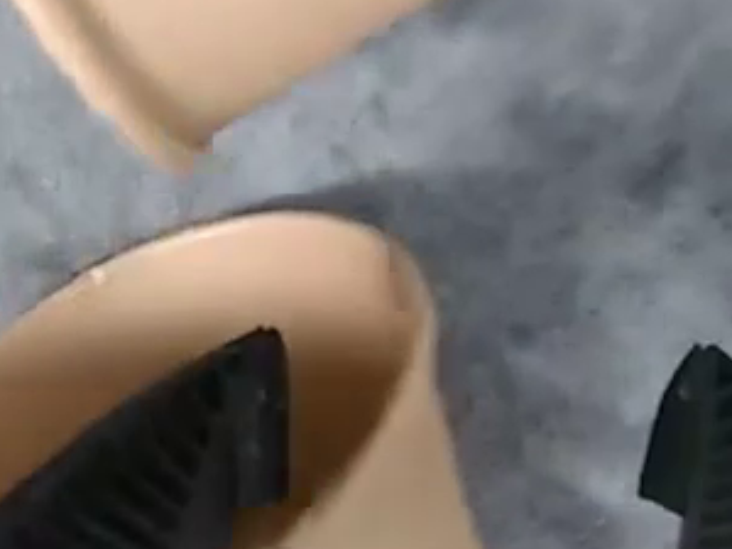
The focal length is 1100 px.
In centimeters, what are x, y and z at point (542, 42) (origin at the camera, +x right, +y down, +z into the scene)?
(2.5, -3.3, 15.7)

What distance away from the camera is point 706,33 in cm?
15.7

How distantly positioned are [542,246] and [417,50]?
0.04m

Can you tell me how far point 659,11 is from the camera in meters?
0.15

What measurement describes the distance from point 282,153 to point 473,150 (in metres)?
0.03

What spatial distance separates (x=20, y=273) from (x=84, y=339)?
1.7 cm

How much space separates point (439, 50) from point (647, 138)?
0.111 ft

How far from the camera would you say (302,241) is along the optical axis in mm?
161

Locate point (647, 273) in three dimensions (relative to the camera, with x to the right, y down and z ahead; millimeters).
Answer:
(44, 0, 171)

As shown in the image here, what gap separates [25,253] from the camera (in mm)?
170

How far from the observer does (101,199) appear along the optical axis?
166 mm

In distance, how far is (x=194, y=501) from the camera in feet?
0.35

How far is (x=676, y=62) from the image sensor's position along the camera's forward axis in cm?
15.8

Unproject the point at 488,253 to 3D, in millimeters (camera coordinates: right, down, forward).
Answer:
(19, -3, 170)

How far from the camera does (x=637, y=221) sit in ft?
0.55

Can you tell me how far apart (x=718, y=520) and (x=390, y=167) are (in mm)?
78

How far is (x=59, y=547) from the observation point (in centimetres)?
9.7
